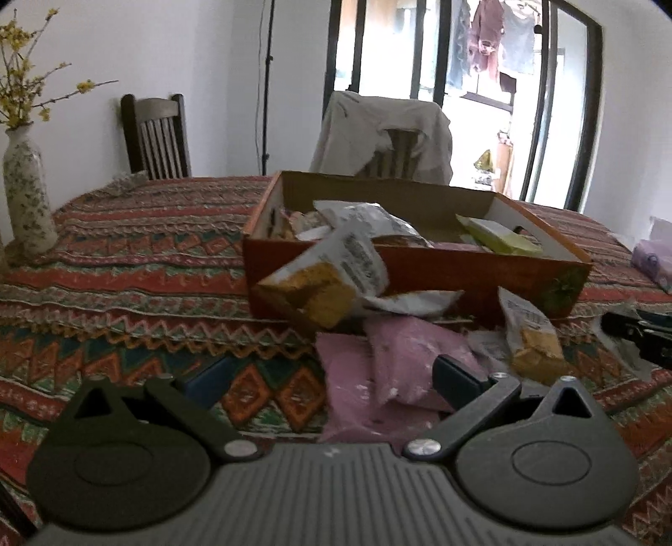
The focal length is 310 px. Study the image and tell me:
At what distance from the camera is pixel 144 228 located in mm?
389

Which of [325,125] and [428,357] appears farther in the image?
[325,125]

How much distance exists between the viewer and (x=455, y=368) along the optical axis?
115 millimetres

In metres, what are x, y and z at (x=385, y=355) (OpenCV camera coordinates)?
(0.029, 0.042, 0.170)

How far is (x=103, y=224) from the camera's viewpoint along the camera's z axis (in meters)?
0.40

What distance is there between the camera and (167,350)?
20.4 cm

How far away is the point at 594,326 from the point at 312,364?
31.5cm

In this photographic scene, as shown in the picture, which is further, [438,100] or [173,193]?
[438,100]

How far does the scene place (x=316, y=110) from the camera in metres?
1.72

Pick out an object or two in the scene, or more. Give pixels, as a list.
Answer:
- flowered vase (27, 202)

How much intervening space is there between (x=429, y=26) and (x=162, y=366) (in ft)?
7.78

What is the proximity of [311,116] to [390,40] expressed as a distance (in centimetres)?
81.3

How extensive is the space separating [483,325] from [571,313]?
0.455 feet

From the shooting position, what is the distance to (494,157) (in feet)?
11.35

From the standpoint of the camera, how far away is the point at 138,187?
22.60 inches

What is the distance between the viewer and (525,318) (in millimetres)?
213

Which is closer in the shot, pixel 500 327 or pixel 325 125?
pixel 500 327

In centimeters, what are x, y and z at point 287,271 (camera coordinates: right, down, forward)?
(-2.9, -0.6, 19.7)
